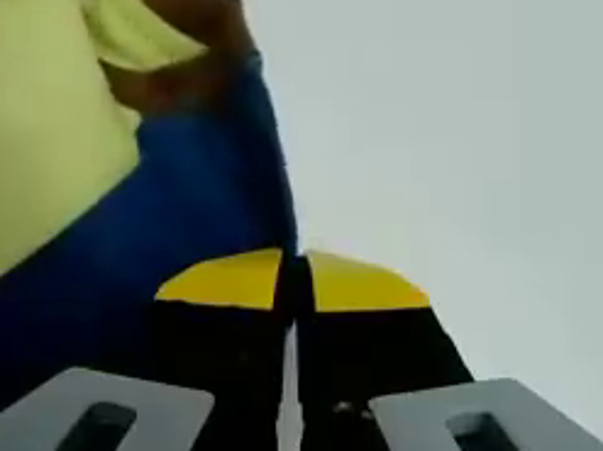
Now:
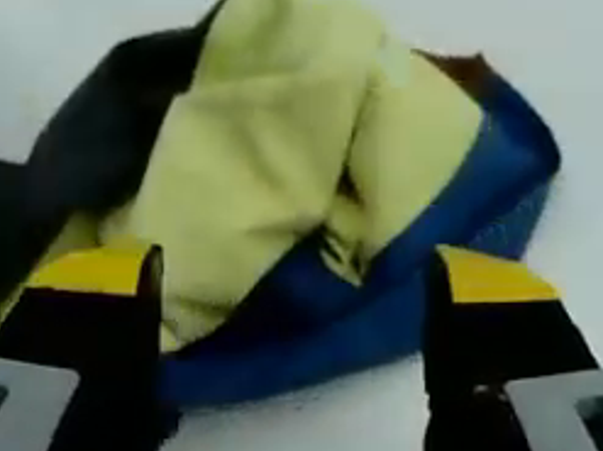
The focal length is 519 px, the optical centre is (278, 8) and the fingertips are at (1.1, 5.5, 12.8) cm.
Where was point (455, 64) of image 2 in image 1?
[205, 9]
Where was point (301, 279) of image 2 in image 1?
out of view
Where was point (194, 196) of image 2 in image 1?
out of view
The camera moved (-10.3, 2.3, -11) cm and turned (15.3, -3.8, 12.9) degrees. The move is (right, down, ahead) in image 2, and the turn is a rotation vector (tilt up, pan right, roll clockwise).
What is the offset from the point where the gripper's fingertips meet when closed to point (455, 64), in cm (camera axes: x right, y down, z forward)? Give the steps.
Match in image 1: (205, 9)
Lens distortion: small
With the camera's turn undone = (205, 9) rotated by (-15.3, 3.8, -12.9) degrees = (256, 163)
Disparity in x = 256 - 455 = -199 px
Pixels from centre = 256 - 278 = -22 px
Depth = (focal length * move right - pixels from centre * move ahead) / disparity = (519 * (-10.3) - (-22) * (-11)) / (-199) = (-5345.7 - 242) / (-199) = -5587.7 / (-199) = 28.1 cm
Right of the camera ~ 10.0 cm
Down from the camera ~ 3.2 cm
Offset = (right, down, depth) - fingertips = (10.0, 3.2, 28.1) - (1.1, 5.5, 12.8) = (8.9, -2.3, 15.3) cm
Would closing now pinch that exact spot? no
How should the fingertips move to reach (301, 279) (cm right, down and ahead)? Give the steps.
Match in image 1: out of view, so can't triangulate
Depth ~ 18.0 cm
Right of the camera ~ 0.9 cm
Down from the camera ~ 10.4 cm
Offset = (right, down, depth) - fingertips = (0.9, 10.4, 18.0) - (1.1, 5.5, 12.8) = (-0.2, 4.9, 5.2) cm
Would closing now pinch that exact spot? no
